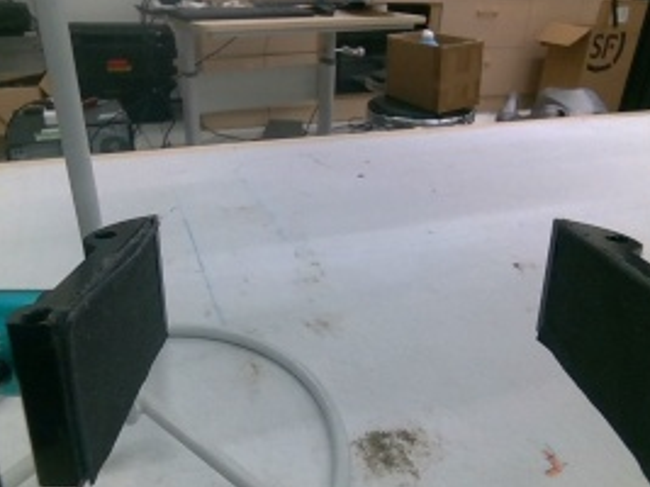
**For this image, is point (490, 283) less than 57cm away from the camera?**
yep

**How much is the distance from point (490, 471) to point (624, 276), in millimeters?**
125mm

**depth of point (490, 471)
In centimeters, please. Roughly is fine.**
18cm

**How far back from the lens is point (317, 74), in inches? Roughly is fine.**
83in

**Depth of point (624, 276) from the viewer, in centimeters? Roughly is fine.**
8cm

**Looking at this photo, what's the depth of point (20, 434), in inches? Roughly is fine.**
7in

